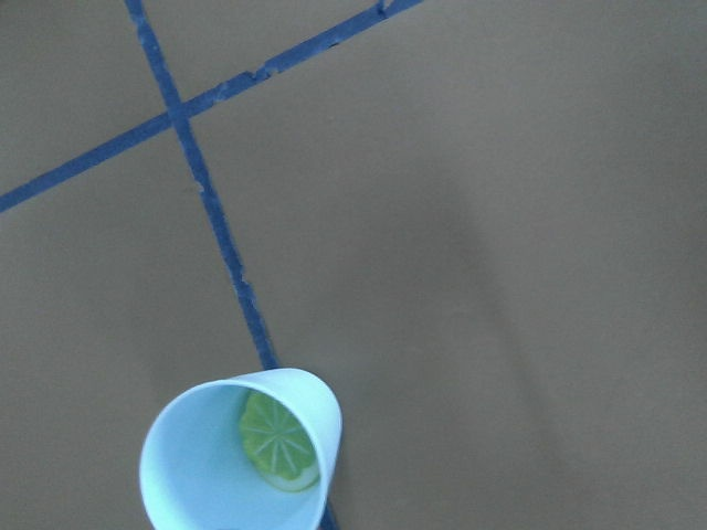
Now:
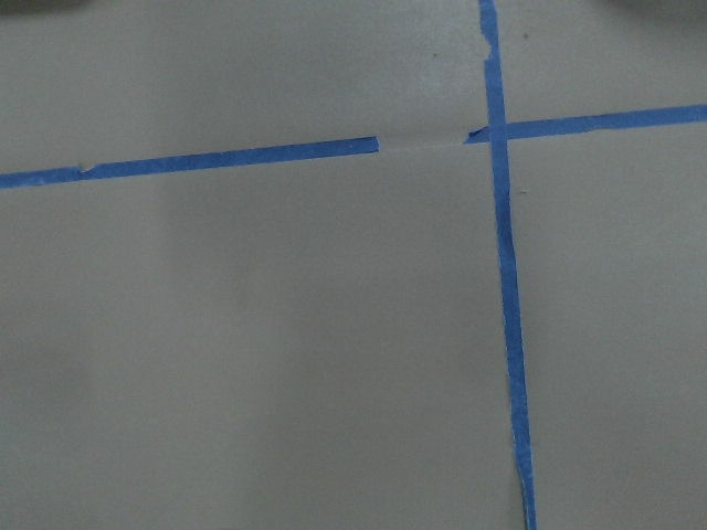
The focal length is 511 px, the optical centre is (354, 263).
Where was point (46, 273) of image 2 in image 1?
[379, 138]
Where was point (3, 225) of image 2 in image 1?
[307, 105]
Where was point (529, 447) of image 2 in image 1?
out of view
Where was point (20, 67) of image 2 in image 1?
out of view
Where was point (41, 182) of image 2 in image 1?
[335, 41]
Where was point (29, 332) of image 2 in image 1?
[382, 213]
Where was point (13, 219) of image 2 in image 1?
[317, 94]
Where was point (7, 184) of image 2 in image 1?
[294, 59]
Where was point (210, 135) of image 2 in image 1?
out of view
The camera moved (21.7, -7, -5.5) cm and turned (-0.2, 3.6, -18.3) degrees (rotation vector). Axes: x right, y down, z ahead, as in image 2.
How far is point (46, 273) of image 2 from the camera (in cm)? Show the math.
In image 1: (379, 138)
Lens distortion: small
Without the rotation = (379, 138) rotated by (0.2, -3.6, 18.3) degrees = (386, 146)
Parallax in x = 386 - 46 = 340 px
Pixels from centre = 386 - 354 = 32 px
Depth = (focal length × move right - pixels from centre × move ahead) / parallax = (511 × 21.7 - 32 × (-5.5)) / 340 = (11088.7 - (-176)) / 340 = 11264.7 / 340 = 33.1 cm
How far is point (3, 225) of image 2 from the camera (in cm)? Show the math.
In image 1: (307, 105)
Lens distortion: small
Without the rotation = (307, 105) rotated by (0.2, -3.6, 18.3) degrees = (328, 90)
Parallax in x = 328 - 3 = 325 px
Pixels from centre = 328 - 354 = -26 px
Depth = (focal length × move right - pixels from centre × move ahead) / parallax = (511 × 21.7 - (-26) × (-5.5)) / 325 = (11088.7 - 143) / 325 = 10945.7 / 325 = 33.7 cm
